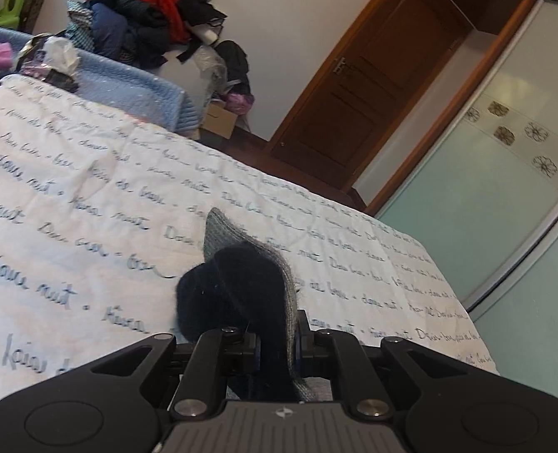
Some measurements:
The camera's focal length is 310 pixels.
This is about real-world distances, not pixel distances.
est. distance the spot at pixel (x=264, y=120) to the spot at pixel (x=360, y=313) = 222 cm.
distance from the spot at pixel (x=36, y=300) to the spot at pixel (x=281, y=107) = 242 cm.
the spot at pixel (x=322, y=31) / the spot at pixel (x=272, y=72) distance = 51 cm.
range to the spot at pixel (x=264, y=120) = 242 cm.
